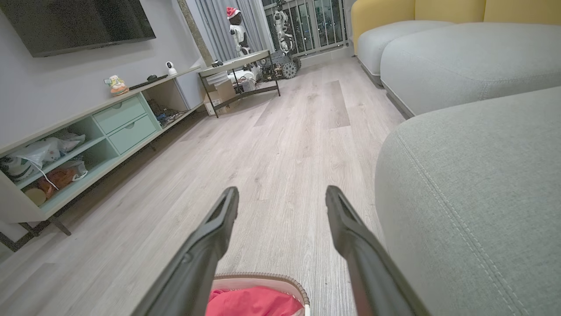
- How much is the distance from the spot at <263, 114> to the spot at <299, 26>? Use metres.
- Close to 2.48 m.
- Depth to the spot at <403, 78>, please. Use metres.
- The spot at <403, 78> sits about 1.09 m away.
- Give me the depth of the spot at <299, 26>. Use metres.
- Depth: 3.67 m.
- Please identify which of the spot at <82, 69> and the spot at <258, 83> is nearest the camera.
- The spot at <82, 69> is nearer.
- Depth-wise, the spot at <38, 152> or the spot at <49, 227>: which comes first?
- Going with the spot at <38, 152>.
